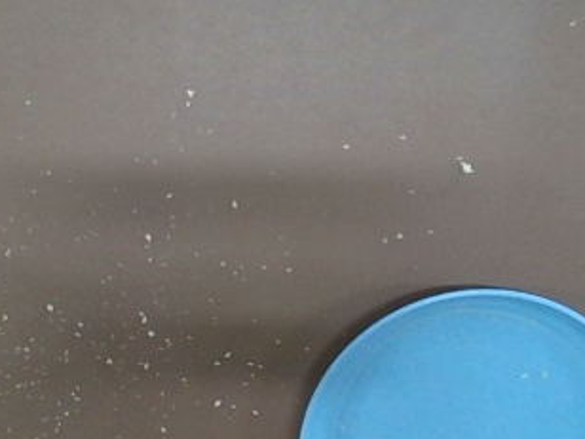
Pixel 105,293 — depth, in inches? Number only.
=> 16.3
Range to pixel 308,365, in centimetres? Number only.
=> 42.5
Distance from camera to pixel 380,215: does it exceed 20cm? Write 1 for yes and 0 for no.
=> 1
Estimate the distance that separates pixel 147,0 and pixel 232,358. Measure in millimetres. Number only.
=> 203
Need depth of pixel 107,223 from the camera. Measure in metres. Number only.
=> 0.407
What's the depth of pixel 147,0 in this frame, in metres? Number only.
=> 0.389
